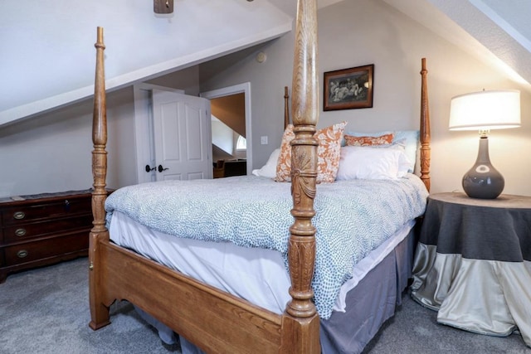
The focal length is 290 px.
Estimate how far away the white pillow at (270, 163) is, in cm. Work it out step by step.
Edge pixels: (277, 148), (272, 178)
Real span ~ 27.7 cm
Apparent span = sqrt((277 - 272)**2 + (178 - 148)**2) = 30 px
Distance = focal length * real span / apparent span = 290 * 27.7 / 30 = 267.8 cm
